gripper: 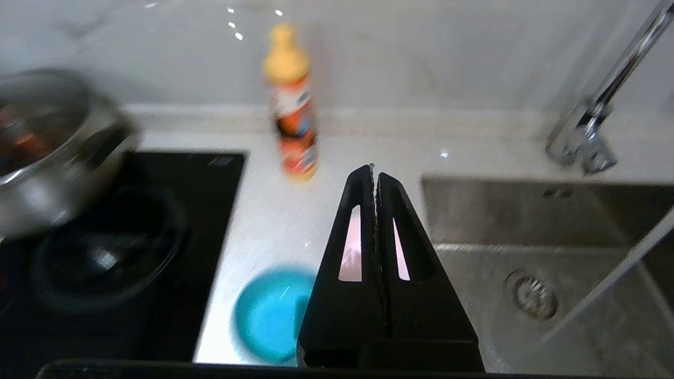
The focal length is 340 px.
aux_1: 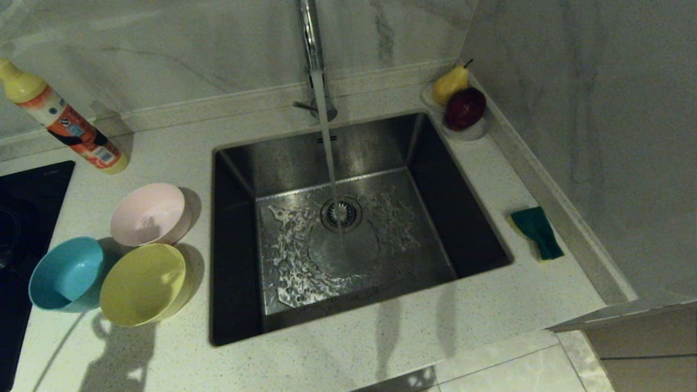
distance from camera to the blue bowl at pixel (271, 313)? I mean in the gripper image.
Estimated at 416 millimetres.
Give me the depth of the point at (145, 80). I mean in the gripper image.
About 580 millimetres from the camera.
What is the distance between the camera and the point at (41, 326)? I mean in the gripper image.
409 millimetres.
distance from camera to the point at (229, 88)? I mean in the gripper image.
Maybe 583 millimetres.
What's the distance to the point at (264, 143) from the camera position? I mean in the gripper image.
The camera is 616 millimetres from the point at (264, 143).
